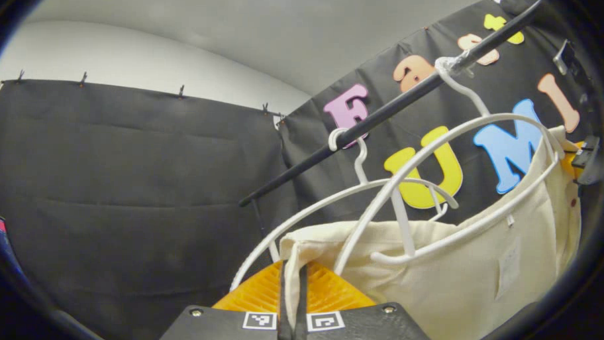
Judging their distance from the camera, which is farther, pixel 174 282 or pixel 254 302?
pixel 174 282

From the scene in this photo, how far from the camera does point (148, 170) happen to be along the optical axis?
2.368 feet

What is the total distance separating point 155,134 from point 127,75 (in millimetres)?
667

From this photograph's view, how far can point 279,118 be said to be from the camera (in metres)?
1.54

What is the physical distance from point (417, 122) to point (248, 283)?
3.095 feet

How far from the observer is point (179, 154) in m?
0.87

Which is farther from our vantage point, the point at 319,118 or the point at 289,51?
the point at 289,51

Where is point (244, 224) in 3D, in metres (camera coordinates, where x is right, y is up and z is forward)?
(-0.259, -0.285, 0.912)

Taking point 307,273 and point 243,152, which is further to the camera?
point 243,152

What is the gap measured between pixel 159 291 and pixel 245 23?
2323 millimetres

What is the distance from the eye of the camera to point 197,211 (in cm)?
79.8

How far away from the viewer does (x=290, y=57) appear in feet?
6.66

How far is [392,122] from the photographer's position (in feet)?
2.98

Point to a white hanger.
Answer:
[429,149]

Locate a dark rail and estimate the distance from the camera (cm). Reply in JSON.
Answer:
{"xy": [391, 106], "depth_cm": 25.4}

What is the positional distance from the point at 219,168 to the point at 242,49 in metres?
1.67

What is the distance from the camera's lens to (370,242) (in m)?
0.17

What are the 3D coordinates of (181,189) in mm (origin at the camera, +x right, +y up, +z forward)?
(-509, -103, 797)

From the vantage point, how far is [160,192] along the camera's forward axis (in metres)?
0.72

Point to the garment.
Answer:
[463,268]
